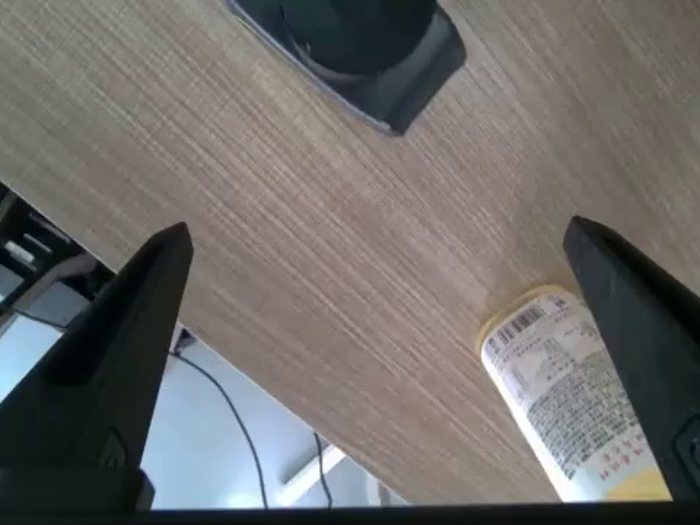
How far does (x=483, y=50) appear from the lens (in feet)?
0.689

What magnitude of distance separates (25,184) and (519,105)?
0.232 m

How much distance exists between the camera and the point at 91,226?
227 mm

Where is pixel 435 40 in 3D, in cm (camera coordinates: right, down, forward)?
(3.5, -9.3, 20.1)

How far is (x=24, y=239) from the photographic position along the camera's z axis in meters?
0.736

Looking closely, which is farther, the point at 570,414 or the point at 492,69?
the point at 492,69

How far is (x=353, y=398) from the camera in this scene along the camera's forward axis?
0.262m

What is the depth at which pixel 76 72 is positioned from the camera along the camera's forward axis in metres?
0.206

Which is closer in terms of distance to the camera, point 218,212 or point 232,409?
point 218,212

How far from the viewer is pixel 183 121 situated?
0.214 metres

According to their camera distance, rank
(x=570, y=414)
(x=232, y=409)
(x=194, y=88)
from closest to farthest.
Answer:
(x=570, y=414)
(x=194, y=88)
(x=232, y=409)

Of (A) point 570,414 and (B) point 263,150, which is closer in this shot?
(A) point 570,414

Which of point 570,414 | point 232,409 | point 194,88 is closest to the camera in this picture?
point 570,414

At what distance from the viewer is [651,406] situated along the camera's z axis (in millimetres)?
96

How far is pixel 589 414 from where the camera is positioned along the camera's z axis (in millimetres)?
165

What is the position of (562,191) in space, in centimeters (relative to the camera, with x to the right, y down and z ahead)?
(10.1, -3.4, 23.1)

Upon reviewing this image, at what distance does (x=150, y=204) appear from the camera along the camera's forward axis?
0.225 m

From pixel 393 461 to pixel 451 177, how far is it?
0.165 meters

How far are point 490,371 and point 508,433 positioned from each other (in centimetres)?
6.6

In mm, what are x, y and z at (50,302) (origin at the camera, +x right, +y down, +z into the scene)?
(-523, 70, 816)

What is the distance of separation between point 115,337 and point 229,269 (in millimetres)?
150

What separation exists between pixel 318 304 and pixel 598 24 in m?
0.179

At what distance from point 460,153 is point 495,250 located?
5.1cm
